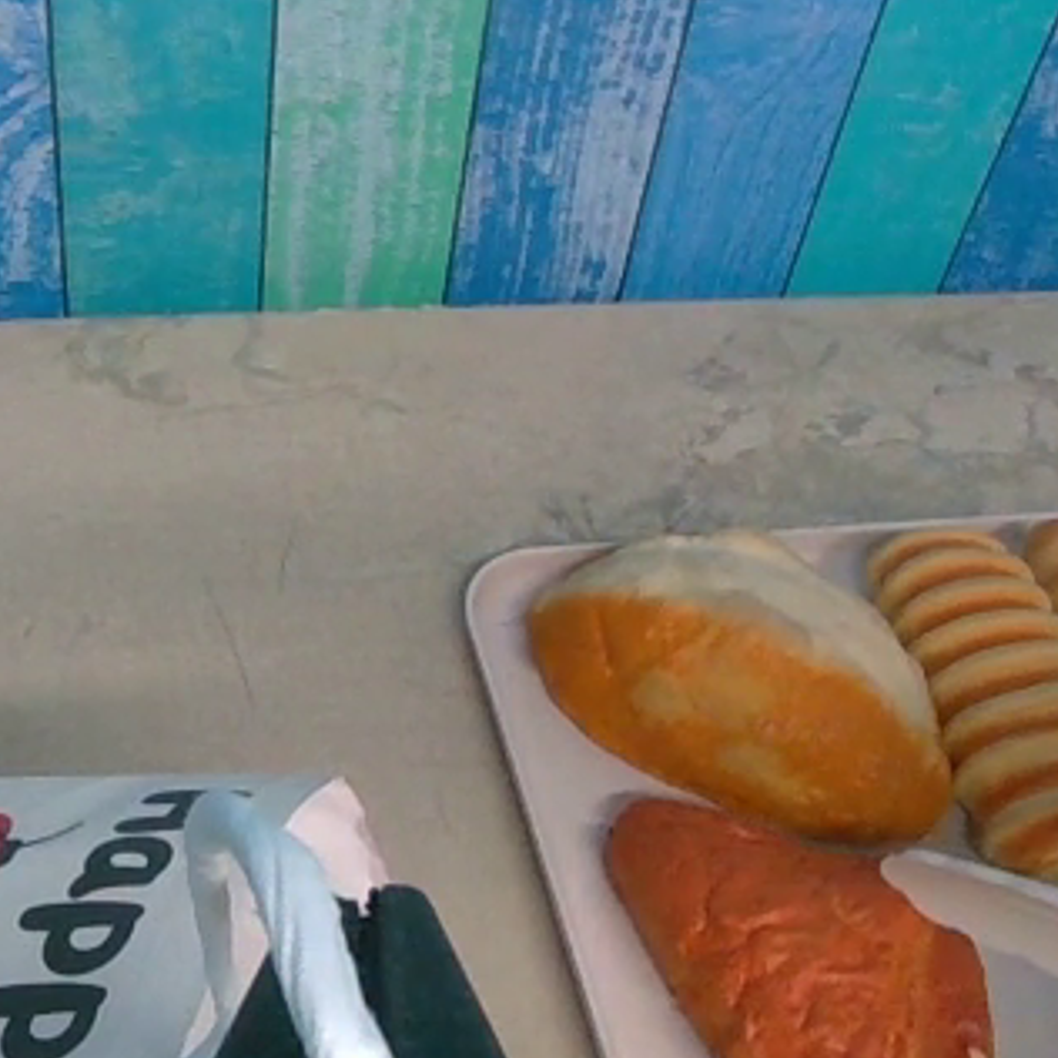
With fingers that open to 4 centimetres, is the smooth oval bun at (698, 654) narrow enough for the gripper to close around it? Yes or no?
No.
To bring the wrinkled orange-red pastry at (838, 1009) over to the smooth oval bun, does the robot need to move it down or up in the image?
up
